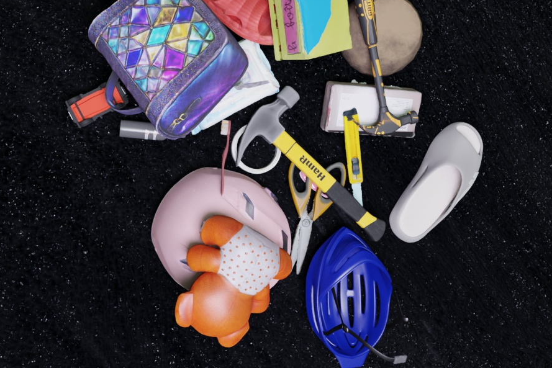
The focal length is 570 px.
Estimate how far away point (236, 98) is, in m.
0.966
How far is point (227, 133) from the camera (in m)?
0.960
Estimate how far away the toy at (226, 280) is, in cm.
85.8
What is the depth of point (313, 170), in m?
1.013
